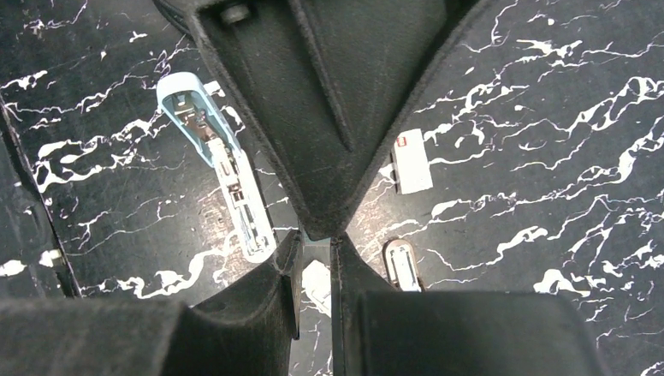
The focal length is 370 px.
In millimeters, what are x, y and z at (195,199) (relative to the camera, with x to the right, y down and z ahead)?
(-125, 10, 340)

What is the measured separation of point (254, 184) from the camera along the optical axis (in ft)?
1.10

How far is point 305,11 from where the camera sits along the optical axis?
8.6 cm

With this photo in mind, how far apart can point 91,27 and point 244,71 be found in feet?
1.10

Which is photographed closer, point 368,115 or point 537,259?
point 368,115

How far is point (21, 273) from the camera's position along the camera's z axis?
13.18 inches

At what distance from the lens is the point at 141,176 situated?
0.34m

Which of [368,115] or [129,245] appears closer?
[368,115]

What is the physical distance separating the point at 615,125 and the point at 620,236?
0.360 ft

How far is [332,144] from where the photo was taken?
108mm

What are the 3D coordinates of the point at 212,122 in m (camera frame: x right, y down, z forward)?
(-0.087, -0.048, 0.272)

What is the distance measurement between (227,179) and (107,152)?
125 mm

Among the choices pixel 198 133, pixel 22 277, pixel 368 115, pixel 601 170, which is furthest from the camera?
pixel 601 170

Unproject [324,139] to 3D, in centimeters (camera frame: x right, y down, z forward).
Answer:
(-0.2, -1.4, 10.7)

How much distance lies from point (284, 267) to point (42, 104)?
0.36 metres

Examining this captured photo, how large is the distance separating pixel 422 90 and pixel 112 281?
0.34 meters

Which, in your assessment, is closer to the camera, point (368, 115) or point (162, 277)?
point (368, 115)

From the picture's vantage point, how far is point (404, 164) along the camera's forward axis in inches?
12.95

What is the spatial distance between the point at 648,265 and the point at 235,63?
442 mm

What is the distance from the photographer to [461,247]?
0.35m

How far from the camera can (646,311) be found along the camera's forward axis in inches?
14.05

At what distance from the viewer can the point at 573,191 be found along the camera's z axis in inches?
14.03

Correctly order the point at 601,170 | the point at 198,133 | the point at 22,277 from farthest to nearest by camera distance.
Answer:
the point at 601,170 > the point at 22,277 > the point at 198,133
